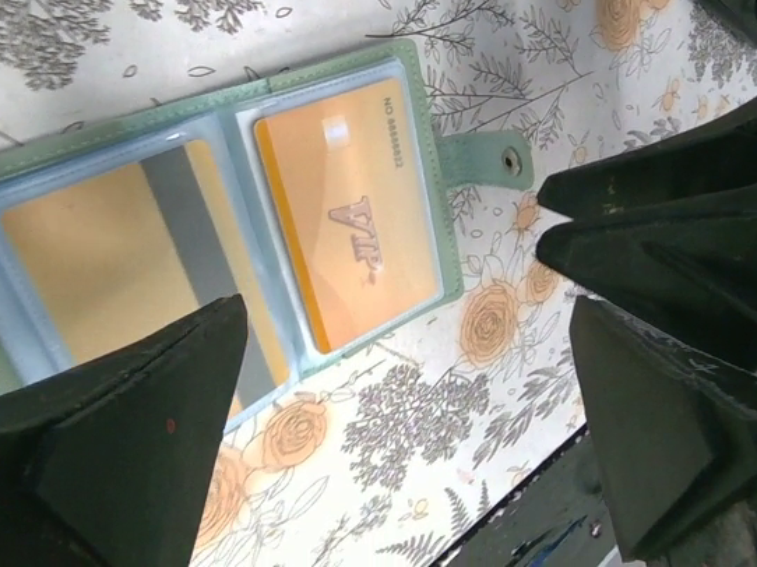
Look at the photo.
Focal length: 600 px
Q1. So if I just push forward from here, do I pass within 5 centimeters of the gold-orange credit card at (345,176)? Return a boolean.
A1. true

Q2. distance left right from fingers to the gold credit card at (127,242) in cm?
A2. 7.5 centimeters to the left, more or less.

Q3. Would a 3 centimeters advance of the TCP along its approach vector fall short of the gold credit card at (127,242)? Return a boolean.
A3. false

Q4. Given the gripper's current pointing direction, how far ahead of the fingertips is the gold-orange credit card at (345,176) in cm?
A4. The gold-orange credit card at (345,176): 6.2 centimeters.

